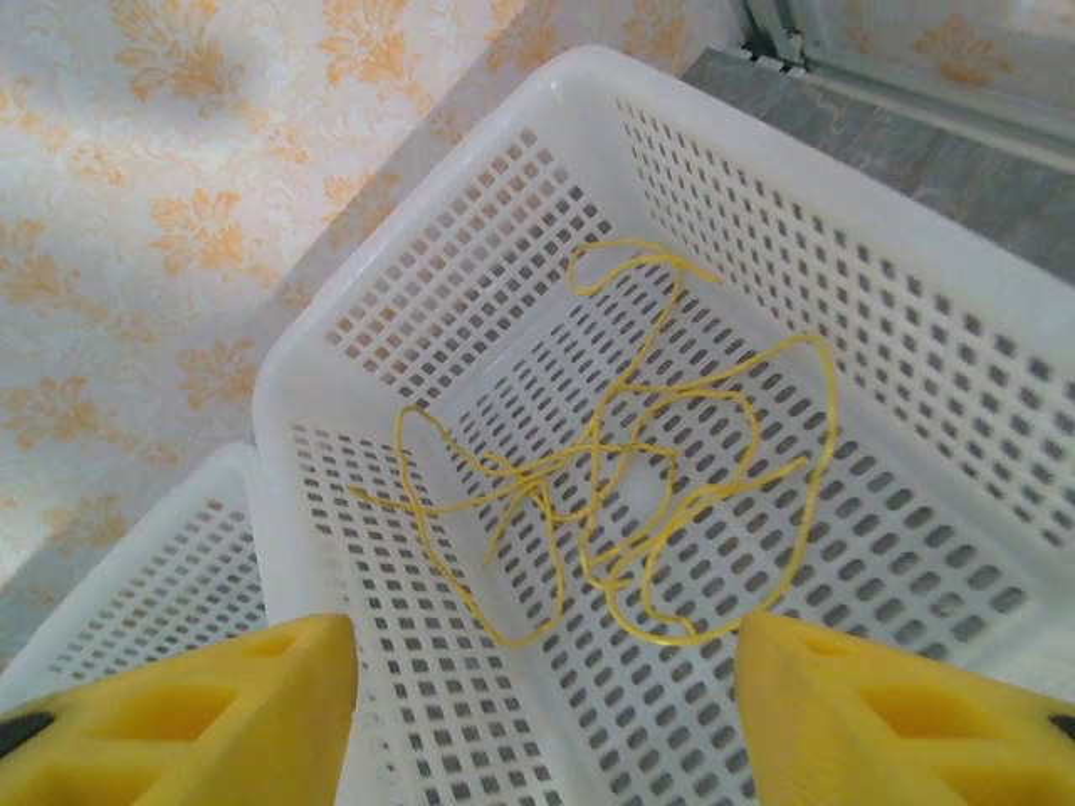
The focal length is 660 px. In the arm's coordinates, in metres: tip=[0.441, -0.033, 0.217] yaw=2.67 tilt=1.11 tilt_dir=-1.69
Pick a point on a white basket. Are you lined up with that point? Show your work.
White basket: pixel (938, 554)
Spot straight below the gripper: (861, 730)
Gap right in the image ≈ 0.039 m
Gap up in the image ≈ 0.055 m
Image right, in the arm's axes = (cos(yaw), sin(yaw)) = (cos(2.67), sin(2.67)) = (-0.891, 0.454)
Image up, in the arm's axes = (-sin(yaw), cos(yaw)) = (-0.454, -0.891)
Move = gap right * image right + gap up * image up = 0.039 * (-0.891, 0.454) + 0.055 * (-0.454, -0.891) = (-0.060, -0.031) m
Goal = tip + move = (0.441, -0.033) + (-0.060, -0.031) = (0.381, -0.064) m
Distance to move = sqrt((-0.060)^2 + (-0.031)^2) = 0.068 m
Lined up (within 0.02 m)? 0.068 >= 0.02, so no
